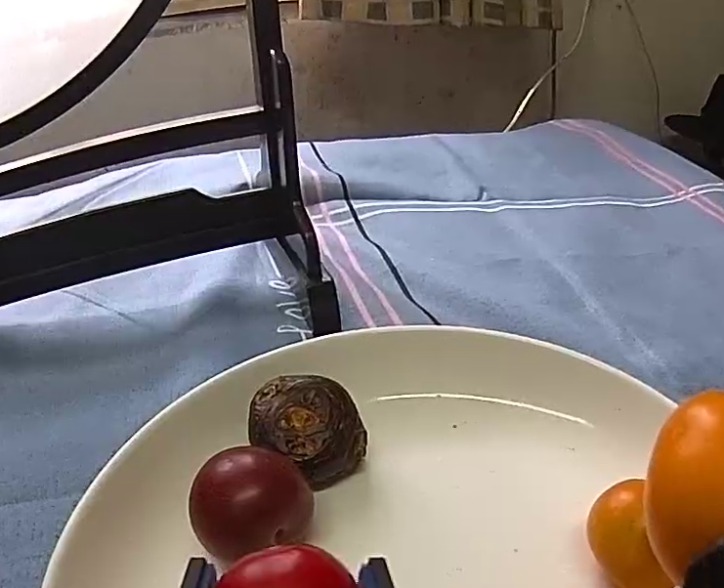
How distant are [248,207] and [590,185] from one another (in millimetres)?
326

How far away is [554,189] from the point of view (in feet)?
1.668

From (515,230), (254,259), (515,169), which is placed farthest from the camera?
(515,169)

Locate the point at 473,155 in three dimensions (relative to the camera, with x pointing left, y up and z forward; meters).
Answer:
(-0.109, 0.137, 0.571)

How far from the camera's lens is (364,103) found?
41.72 inches

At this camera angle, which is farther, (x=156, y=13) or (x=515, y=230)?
(x=515, y=230)

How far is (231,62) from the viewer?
0.960m

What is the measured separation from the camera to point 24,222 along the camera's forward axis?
17.92 inches

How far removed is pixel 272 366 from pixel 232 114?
0.162 m

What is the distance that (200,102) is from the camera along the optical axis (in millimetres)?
976

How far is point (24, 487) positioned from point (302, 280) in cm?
18.2

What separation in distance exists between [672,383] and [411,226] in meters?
0.216

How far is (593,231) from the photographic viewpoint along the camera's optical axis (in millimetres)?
440

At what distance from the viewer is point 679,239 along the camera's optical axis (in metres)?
0.435

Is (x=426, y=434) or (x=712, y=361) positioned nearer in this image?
(x=426, y=434)

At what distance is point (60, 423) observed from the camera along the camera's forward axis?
0.264 metres

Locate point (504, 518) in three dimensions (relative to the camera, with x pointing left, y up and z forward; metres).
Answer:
(-0.056, -0.082, 0.210)

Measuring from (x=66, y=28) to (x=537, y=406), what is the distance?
30.1cm

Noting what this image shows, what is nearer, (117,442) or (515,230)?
(117,442)

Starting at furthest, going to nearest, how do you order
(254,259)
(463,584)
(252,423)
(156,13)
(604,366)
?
1. (254,259)
2. (156,13)
3. (604,366)
4. (252,423)
5. (463,584)

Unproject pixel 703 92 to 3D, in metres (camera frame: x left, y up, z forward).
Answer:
(-0.794, 0.509, 1.185)

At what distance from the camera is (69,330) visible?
0.330 m

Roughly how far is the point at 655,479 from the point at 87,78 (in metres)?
0.318
